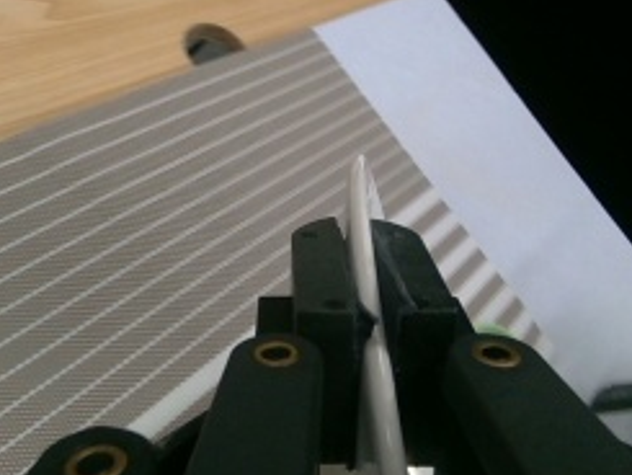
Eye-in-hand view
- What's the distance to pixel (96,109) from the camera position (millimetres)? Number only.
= 312
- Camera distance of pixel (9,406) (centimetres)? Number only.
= 23.1
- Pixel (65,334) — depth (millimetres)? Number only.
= 254
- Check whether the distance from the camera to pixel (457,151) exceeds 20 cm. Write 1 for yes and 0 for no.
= 1
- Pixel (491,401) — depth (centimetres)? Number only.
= 6.5
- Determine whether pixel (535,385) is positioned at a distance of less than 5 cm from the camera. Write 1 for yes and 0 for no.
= 0
